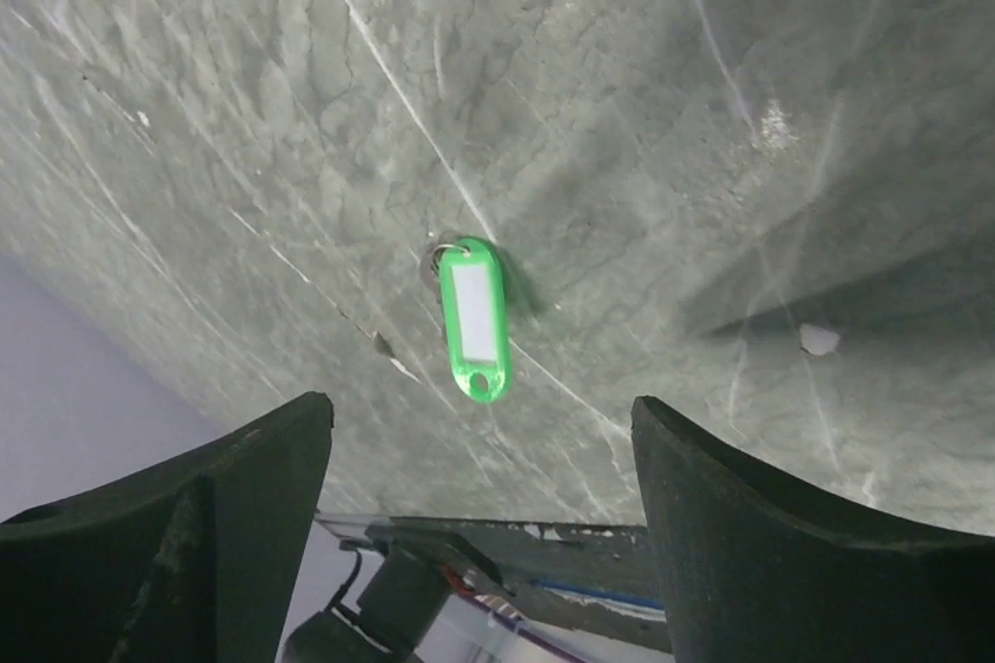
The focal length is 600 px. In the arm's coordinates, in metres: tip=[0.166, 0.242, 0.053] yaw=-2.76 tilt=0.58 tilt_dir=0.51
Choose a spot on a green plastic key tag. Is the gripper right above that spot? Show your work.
Green plastic key tag: at (469, 265)
Going straight down, the gripper lands at: (563, 295)
Offset right in the picture: about -0.027 m
Offset up in the picture: about 0.003 m
Picture right, in the arm's axes = (cos(yaw), sin(yaw)) = (cos(-2.76), sin(-2.76)) = (-0.928, -0.372)
Picture up, in the arm's axes = (-sin(yaw), cos(yaw)) = (0.372, -0.928)
Move = offset right * picture right + offset up * picture up = -0.027 * (-0.928, -0.372) + 0.003 * (0.372, -0.928) = (0.026, 0.007) m
Goal = tip + move = (0.166, 0.242) + (0.026, 0.007) = (0.192, 0.249) m
Length of the move = sqrt(0.026^2 + 0.007^2) = 0.027 m
Lined up (within 0.02 m)? 0.027 >= 0.02, so no
